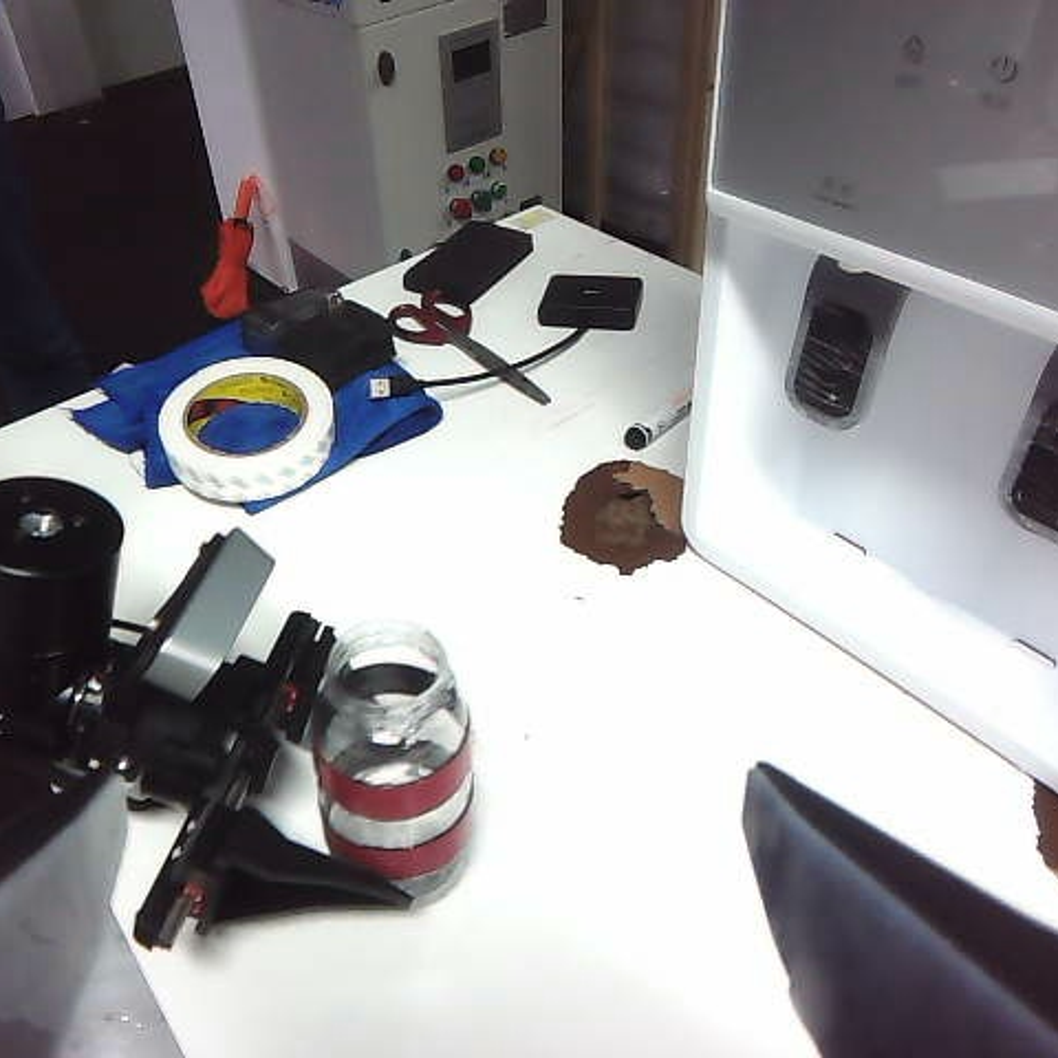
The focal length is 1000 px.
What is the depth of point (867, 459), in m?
0.497
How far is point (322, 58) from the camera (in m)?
2.019
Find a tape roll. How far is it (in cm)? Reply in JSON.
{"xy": [281, 468], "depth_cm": 64.9}
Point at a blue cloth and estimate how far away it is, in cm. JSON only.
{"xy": [369, 424], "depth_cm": 69.2}
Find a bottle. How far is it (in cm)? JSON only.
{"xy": [393, 717], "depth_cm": 36.4}
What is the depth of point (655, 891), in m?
0.437
